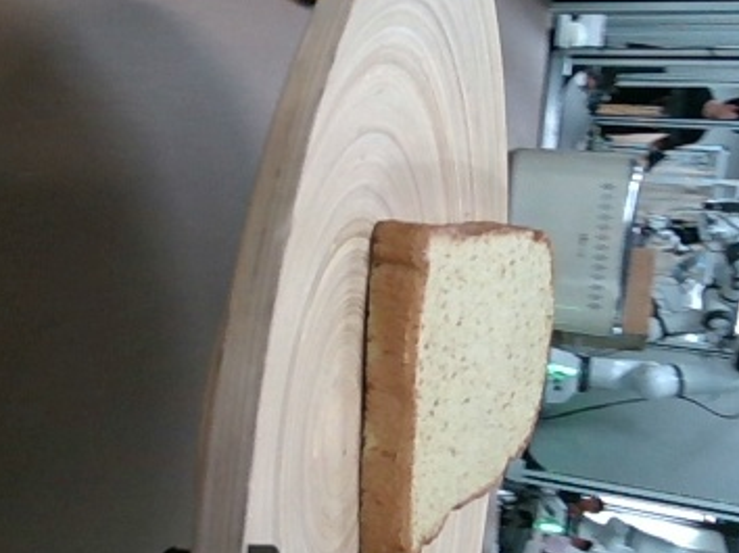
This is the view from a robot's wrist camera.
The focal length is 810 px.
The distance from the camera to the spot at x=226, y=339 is 12.8 centimeters.
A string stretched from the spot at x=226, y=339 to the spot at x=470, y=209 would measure 19.0 centimeters.
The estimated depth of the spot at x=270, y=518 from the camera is 17.9 centimeters.
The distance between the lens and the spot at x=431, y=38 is 23.2 centimeters.
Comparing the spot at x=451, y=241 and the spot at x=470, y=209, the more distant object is the spot at x=470, y=209.
